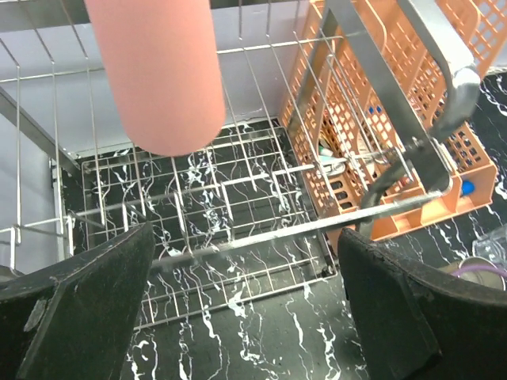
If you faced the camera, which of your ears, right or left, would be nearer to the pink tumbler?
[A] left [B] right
[B]

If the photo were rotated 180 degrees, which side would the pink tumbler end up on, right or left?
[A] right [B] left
[A]

